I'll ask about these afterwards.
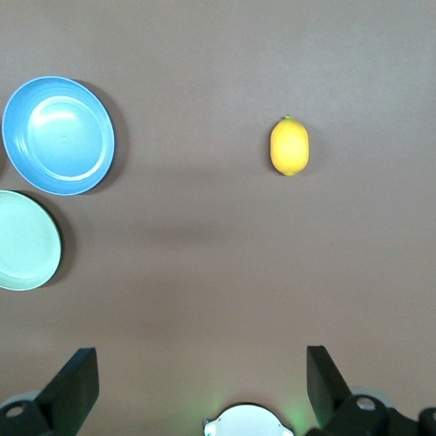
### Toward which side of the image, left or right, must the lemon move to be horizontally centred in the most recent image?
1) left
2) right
1)

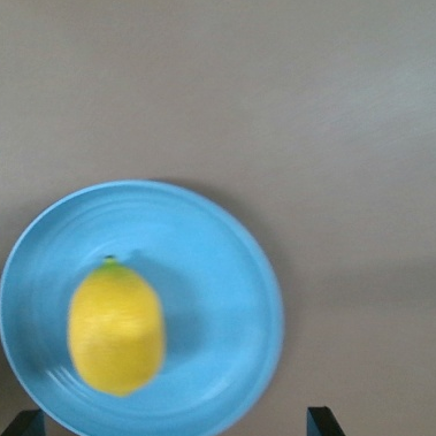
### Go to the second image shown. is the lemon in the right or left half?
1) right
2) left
2)

